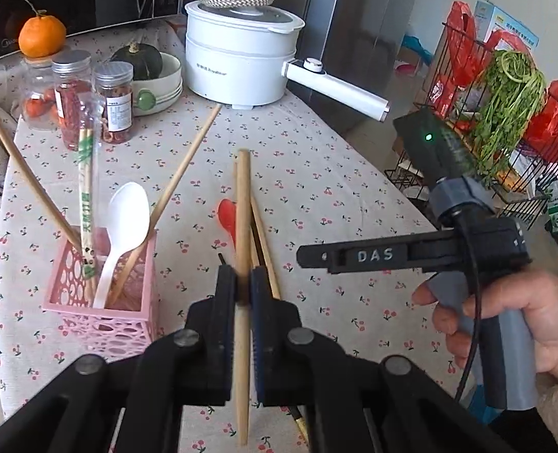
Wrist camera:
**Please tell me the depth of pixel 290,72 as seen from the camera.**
approx. 54.0 cm

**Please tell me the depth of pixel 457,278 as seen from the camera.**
approx. 17.6 cm

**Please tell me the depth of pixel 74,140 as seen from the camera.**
approx. 38.7 cm

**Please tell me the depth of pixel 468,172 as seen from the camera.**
approx. 16.2 cm

